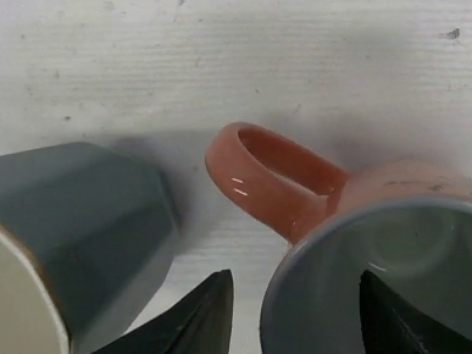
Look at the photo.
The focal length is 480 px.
Prompt: Which vertical line of a 3x3 composition grid lies farther from the grey-teal mug near (34, 253): right or left?
Response: Right.

Prompt: Imagine showing someone this image flipped left-to-right; which object would they see farther left, the salmon pink mug near (414, 222) or the grey-teal mug near (34, 253)?
Response: The salmon pink mug.

